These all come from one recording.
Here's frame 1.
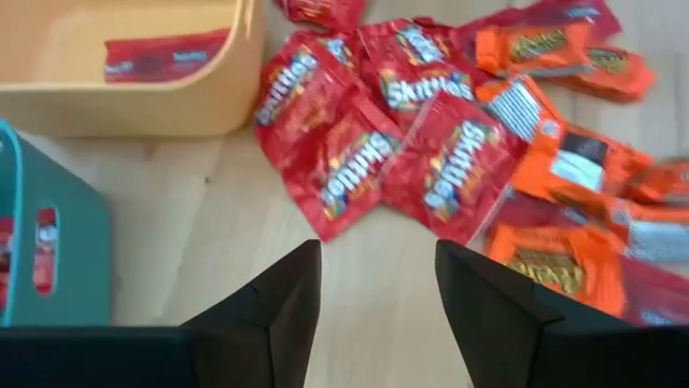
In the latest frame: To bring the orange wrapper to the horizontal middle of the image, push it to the left.
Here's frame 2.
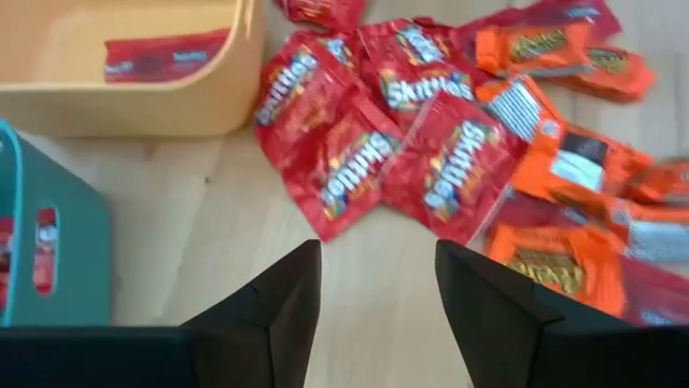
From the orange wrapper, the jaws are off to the left as seen in the photo.
